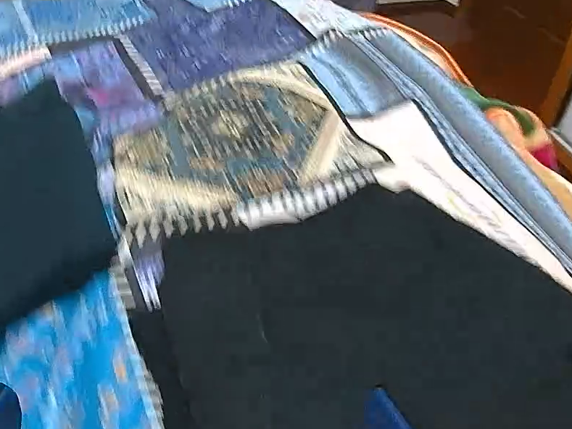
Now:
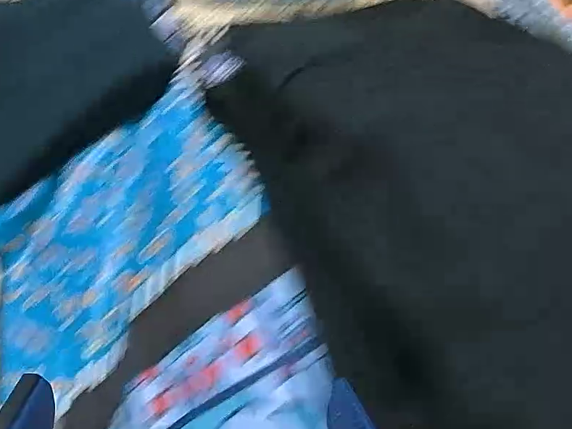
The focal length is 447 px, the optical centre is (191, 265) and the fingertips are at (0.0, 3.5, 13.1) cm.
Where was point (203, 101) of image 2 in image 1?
[132, 322]
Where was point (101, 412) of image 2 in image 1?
out of view
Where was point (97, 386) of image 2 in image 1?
out of view
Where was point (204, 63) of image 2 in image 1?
[136, 264]
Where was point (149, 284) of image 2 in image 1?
out of view
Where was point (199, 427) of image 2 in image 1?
out of view
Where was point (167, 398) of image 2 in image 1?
out of view
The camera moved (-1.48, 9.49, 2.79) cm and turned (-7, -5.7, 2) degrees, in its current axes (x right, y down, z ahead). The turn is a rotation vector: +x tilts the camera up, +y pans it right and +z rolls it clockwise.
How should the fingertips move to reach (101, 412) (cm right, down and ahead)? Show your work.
Same point in image 1: out of view, so can't triangulate
Depth ≈ 21.8 cm
Right of the camera ≈ -4.6 cm
Down from the camera ≈ 7.6 cm
Offset = (right, down, depth) − fingertips = (-4.6, 7.6, 21.8) − (0.0, 3.5, 13.1) = (-4.6, 4.1, 8.7) cm
Would the fingertips close on that exact spot? no
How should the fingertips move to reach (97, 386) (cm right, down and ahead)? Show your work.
Same point in image 1: out of view, so can't triangulate
Depth ≈ 22.9 cm
Right of the camera ≈ -5.0 cm
Down from the camera ≈ 6.5 cm
Offset = (right, down, depth) − fingertips = (-5.0, 6.5, 22.9) − (0.0, 3.5, 13.1) = (-5.0, 3.0, 9.8) cm
Would the fingertips close on that exact spot? no
